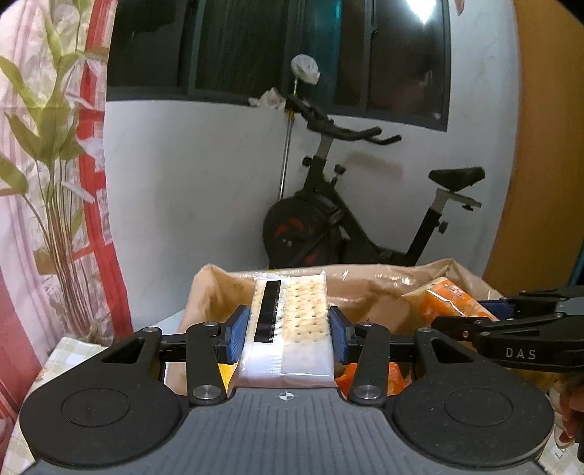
Tell me how far it is between pixel (162,158) and pixel (434,105).
A. 48.8 centimetres B. 207.3 centimetres C. 128.0 centimetres D. 79.1 centimetres
=> C
From where this photo was taken, how far away is pixel (270,116)?
A. 290.0 centimetres B. 602.6 centimetres C. 139.6 centimetres D. 1252.1 centimetres
=> C
Would you say pixel (260,50) lies more than 230 centimetres from where the camera is?
A. No B. Yes
=> A
Compute the norm of the vector from pixel (260,50) to pixel (370,329).
A. 66.6 centimetres B. 107.9 centimetres C. 41.1 centimetres D. 174.8 centimetres
=> D
Find out if pixel (162,158) is farther than 200 centimetres from the camera
A. No B. Yes
=> A
I need the actual distance from pixel (351,44) to pixel (177,288), not the on-screen one.
A. 38.0 centimetres B. 80.7 centimetres C. 171.6 centimetres
=> C
